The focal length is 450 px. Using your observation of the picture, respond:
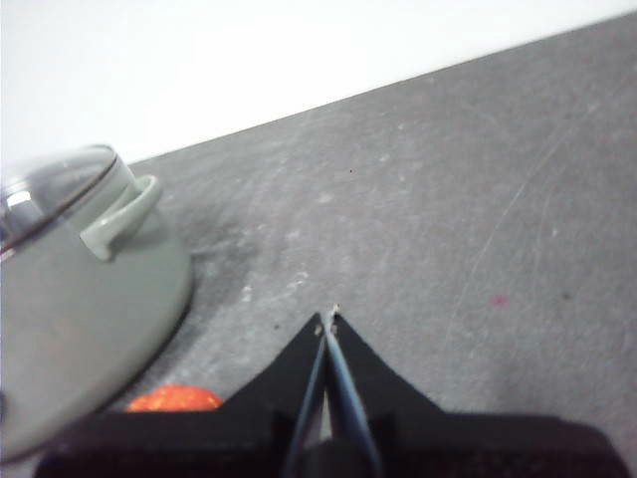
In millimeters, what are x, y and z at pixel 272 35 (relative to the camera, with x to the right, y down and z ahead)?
(-87, -324, 722)

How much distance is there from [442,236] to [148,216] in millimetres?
225

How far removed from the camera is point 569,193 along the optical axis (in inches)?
13.29

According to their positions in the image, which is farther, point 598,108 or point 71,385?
point 598,108

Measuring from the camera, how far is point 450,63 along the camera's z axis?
27.52 inches

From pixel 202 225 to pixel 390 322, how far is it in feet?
1.033

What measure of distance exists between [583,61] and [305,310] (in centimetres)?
44.7

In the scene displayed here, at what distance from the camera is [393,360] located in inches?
10.68

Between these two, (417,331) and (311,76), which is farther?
(311,76)

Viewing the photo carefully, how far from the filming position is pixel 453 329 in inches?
10.81

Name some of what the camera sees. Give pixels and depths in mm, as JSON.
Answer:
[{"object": "pumpkin", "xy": [176, 399], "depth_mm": 238}]

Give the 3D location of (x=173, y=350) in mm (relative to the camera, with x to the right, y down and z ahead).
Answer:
(-122, 90, 360)

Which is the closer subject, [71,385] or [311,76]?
[71,385]

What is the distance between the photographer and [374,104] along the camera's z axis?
2.193 ft

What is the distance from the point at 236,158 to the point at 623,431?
602 millimetres

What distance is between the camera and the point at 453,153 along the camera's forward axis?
456mm

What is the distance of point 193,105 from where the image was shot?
818 millimetres

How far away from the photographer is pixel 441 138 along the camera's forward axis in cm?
49.3
